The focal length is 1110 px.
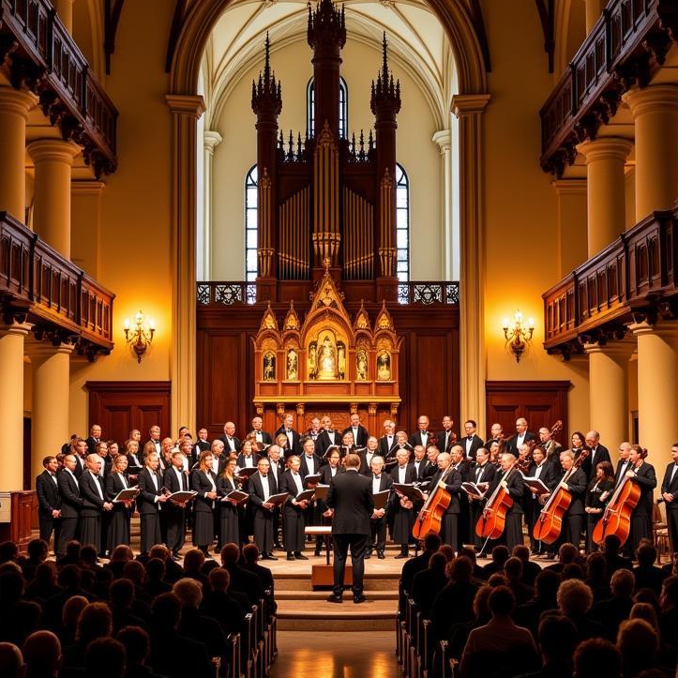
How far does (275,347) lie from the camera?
71.3ft

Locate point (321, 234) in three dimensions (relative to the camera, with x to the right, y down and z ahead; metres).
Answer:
(-0.37, -2.12, 22.90)

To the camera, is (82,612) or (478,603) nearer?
(82,612)

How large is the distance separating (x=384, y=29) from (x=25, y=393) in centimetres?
1439

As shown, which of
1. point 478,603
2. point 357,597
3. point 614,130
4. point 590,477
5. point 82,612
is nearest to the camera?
point 82,612

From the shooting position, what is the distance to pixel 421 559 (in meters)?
9.65

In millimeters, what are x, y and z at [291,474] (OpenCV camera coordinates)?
(-685, 1947, 15898)

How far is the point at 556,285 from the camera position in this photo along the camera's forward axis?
67.4ft

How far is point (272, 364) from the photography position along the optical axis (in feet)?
71.2

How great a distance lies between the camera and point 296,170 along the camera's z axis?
23.6m

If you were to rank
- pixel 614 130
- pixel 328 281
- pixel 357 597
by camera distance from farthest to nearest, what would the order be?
pixel 328 281, pixel 614 130, pixel 357 597

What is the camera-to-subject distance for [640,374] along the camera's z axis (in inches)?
605

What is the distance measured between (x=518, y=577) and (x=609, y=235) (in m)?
12.1

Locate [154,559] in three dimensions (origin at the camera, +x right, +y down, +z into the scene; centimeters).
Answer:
(-135, 161, 806)

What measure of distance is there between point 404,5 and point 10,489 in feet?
59.9

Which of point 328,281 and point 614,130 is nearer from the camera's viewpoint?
point 614,130

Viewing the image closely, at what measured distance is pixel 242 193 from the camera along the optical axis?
101 feet

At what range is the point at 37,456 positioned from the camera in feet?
61.7

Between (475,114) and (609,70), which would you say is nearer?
(609,70)

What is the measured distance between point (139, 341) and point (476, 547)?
869cm

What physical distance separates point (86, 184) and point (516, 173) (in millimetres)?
8495

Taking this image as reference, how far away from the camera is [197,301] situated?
22639 mm

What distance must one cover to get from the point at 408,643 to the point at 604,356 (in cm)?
1033
